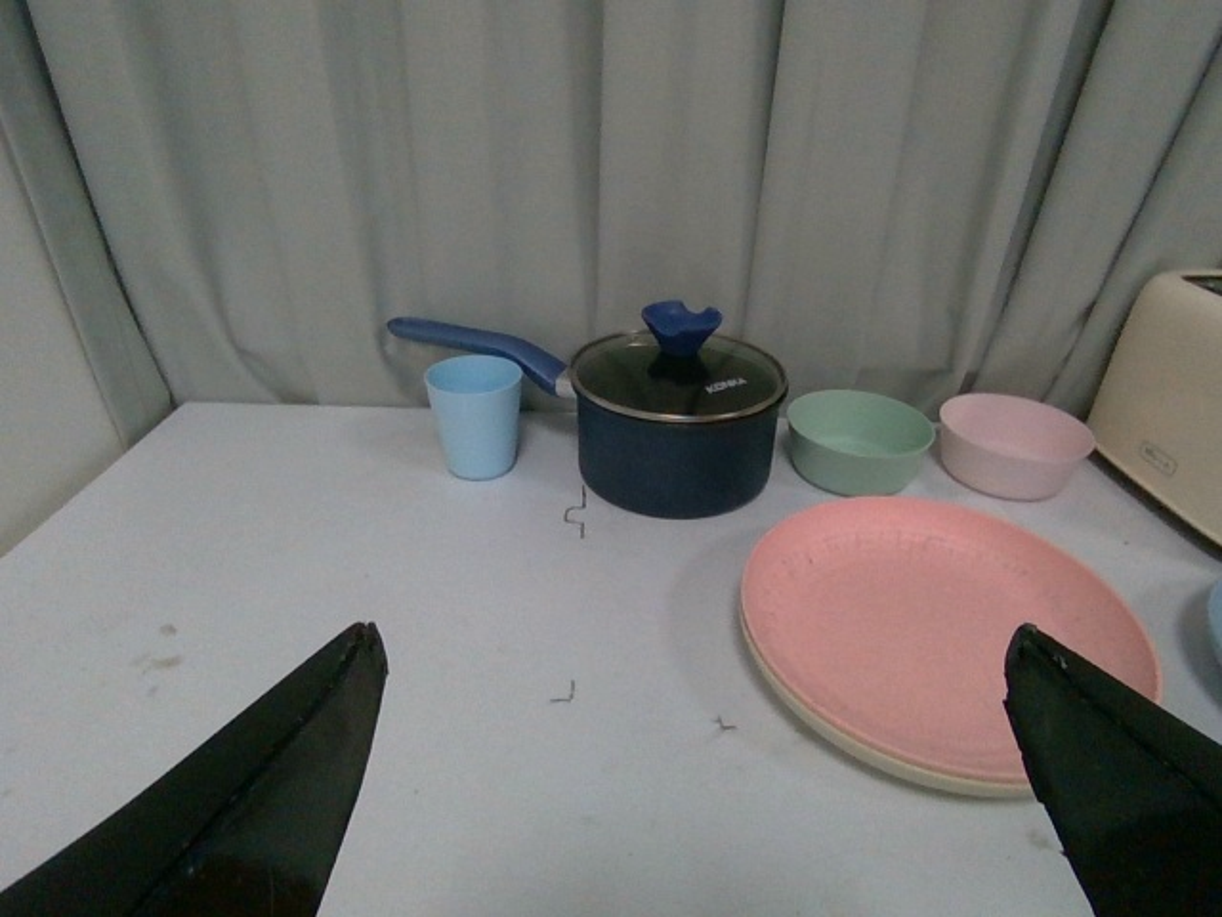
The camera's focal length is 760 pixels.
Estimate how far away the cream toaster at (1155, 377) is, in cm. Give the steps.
Physical size ≈ 17.8 cm
Opposite edges: (1155, 277), (1155, 497)
Size in the image = 497 - 277 = 220 px
Depth = focal length · physical size / size in the image = 760 · 17.8 / 220 = 61.5 cm
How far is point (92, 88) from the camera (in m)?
0.55
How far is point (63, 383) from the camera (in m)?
0.59
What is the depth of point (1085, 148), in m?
0.57
